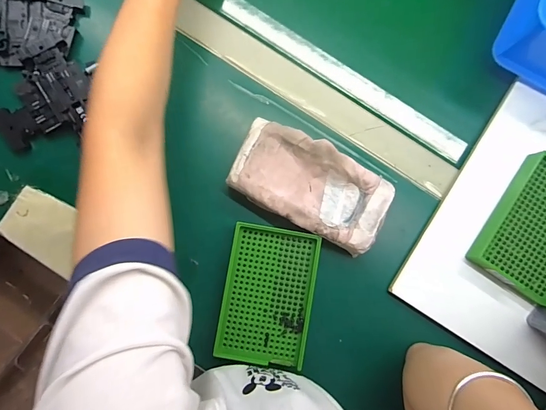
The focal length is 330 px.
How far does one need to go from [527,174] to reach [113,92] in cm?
40.7

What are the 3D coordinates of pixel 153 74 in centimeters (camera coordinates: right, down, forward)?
(-10.0, -11.0, 28.0)

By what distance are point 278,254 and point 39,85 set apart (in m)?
0.31

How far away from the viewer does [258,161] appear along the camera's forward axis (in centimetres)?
35.1

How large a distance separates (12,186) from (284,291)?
0.32 m

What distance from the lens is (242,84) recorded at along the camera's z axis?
15.02 inches

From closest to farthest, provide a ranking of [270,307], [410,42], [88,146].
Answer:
1. [88,146]
2. [270,307]
3. [410,42]

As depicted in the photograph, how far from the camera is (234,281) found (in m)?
0.35

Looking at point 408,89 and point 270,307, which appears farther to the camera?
point 408,89

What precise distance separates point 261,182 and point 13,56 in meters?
0.31

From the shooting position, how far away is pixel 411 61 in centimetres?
49.7

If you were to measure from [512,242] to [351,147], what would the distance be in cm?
19.7

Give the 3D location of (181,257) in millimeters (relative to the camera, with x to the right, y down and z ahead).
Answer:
(-99, 57, 362)

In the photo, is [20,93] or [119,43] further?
[20,93]

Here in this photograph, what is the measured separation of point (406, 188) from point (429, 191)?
26mm

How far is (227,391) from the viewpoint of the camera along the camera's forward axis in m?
0.25

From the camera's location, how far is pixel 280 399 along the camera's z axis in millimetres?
240

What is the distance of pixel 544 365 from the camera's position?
0.35m

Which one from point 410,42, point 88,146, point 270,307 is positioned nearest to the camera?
point 88,146

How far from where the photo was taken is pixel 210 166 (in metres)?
0.38

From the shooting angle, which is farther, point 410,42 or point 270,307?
point 410,42

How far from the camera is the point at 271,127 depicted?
13.68 inches

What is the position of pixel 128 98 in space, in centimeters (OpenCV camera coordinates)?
(-11.3, -8.3, 26.0)
